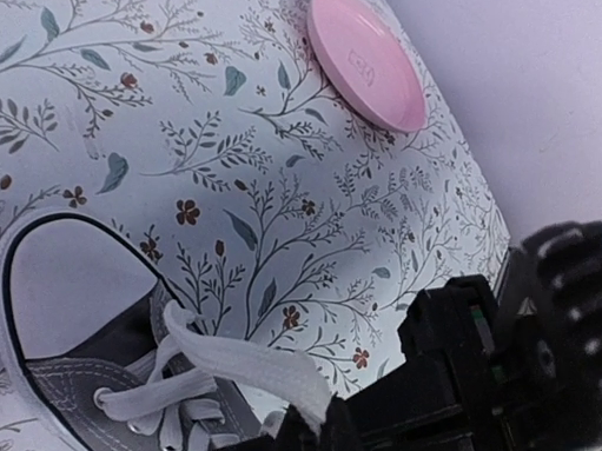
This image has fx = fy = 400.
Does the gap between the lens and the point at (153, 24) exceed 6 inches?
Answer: Yes
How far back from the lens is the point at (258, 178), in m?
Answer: 0.281 metres
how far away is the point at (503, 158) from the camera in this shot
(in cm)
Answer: 64.4 centimetres
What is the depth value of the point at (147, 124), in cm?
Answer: 23.1 centimetres
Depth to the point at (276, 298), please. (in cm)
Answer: 25.8 centimetres
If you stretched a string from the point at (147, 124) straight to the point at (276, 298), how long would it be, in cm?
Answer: 13.7 centimetres
